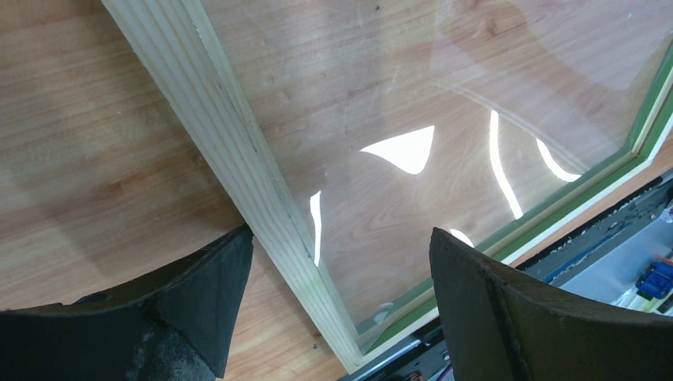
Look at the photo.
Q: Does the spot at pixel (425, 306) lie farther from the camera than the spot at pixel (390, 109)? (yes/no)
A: yes
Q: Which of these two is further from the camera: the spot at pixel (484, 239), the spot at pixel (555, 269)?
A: The spot at pixel (555, 269), I'd say.
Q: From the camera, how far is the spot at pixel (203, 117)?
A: It's roughly 0.111 m from the lens.
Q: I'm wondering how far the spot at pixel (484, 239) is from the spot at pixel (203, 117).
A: About 0.240 m.
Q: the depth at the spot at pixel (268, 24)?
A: It's about 0.110 m away.
